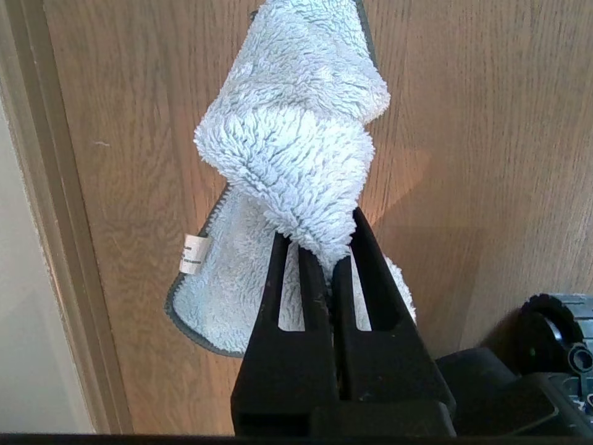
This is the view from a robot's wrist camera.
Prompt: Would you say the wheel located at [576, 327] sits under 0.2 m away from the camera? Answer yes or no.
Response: No

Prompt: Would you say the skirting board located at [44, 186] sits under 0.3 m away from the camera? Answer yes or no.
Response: No

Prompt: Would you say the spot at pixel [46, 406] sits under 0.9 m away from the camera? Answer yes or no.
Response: Yes

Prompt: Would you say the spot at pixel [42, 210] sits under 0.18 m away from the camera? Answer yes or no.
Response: No

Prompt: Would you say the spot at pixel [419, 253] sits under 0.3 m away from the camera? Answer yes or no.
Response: No

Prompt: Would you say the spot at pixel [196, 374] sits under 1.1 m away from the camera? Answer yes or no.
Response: Yes

